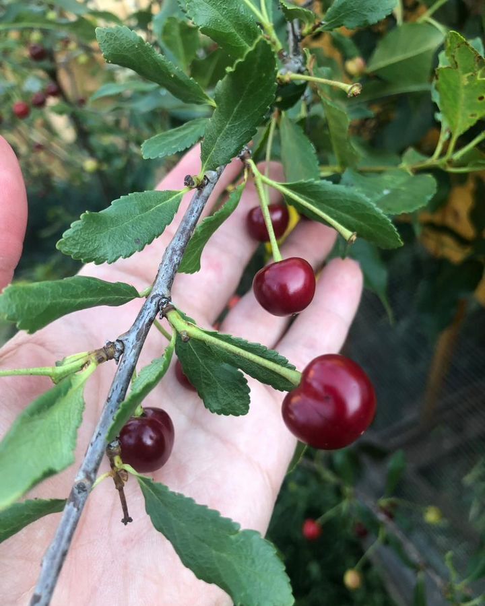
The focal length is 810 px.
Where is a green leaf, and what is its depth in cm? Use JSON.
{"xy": [239, 106], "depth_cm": 18.6}
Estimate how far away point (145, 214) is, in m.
0.19
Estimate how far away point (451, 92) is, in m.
0.21
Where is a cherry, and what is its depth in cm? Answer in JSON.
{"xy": [330, 403], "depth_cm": 17.1}
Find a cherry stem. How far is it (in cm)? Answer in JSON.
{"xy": [230, 347], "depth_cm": 17.8}
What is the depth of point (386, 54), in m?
0.25
